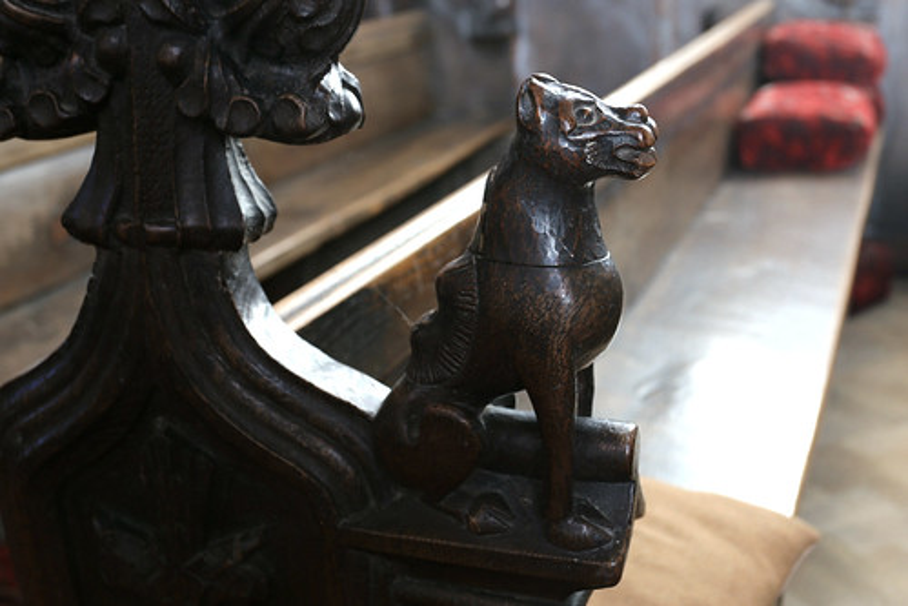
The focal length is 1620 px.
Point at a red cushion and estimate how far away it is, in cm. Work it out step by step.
Location: (805, 126)
Opposite edges: (737, 135), (876, 119)
Size in pixels = sqrt((876 - 737)^2 + (135 - 119)^2) = 140 px
True size ≈ 30.0 cm
Depth = focal length * true size / size in pixels = 1620 * 30.0 / 140 = 347.1 cm
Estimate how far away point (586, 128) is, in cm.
125.0
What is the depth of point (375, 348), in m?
1.59
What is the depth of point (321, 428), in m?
1.32
